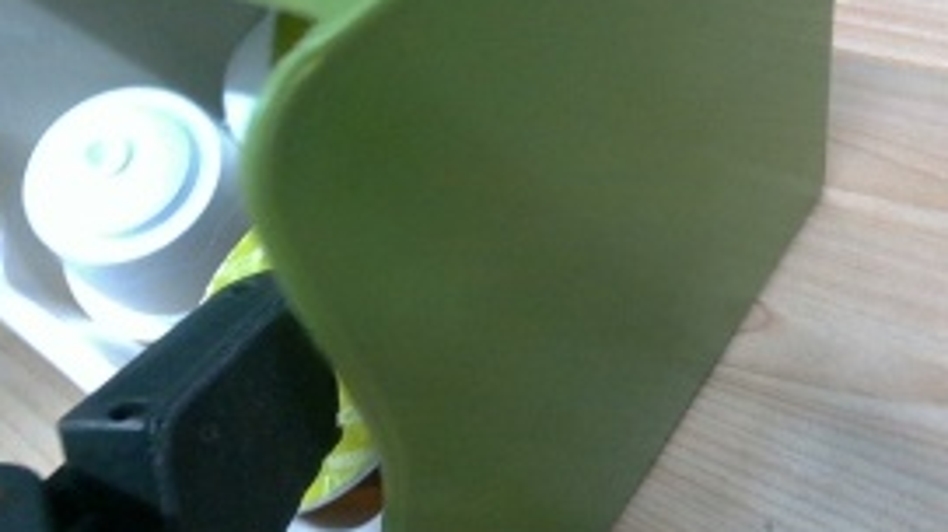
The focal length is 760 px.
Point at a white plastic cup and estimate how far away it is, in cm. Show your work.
Pixel: (134, 215)
Opposite edges: (67, 271), (216, 123)
Span in pixels = √((216 − 67)² + (271 − 123)²) = 210 px
Real span ≈ 4.0 cm
Depth = focal length × real span ÷ span in pixels = 760 × 4.0 ÷ 210 = 14.5 cm
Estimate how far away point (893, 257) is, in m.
0.195
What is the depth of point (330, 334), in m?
0.074
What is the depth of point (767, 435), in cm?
17.1
